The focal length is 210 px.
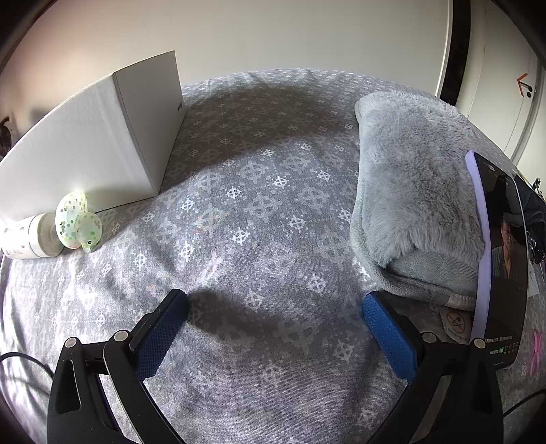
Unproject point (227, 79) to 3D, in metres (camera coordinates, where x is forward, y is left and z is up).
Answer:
(0.374, 0.101, 0.334)

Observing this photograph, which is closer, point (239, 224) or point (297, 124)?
point (239, 224)

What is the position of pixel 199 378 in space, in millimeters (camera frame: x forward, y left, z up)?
(95, 43, -87)

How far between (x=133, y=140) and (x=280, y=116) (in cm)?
18.0

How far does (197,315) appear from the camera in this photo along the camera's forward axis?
0.118 metres

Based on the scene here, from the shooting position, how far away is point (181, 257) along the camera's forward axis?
14.2 centimetres

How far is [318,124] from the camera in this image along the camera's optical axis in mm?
228

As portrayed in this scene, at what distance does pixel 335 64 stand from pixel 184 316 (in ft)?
2.119

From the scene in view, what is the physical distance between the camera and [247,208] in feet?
0.534

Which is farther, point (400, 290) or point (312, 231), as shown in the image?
point (312, 231)

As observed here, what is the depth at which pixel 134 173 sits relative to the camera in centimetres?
15.3

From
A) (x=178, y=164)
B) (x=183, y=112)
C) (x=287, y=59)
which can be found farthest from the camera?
(x=287, y=59)

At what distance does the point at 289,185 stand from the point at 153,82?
0.184 meters

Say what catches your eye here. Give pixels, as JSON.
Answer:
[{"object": "phone", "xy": [498, 260]}, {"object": "folded grey fleece", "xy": [416, 191]}]

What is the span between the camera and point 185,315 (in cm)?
11.2

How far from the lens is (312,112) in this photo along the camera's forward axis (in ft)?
0.813

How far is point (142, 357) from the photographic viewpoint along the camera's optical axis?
0.061m

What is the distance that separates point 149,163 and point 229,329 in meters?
0.159
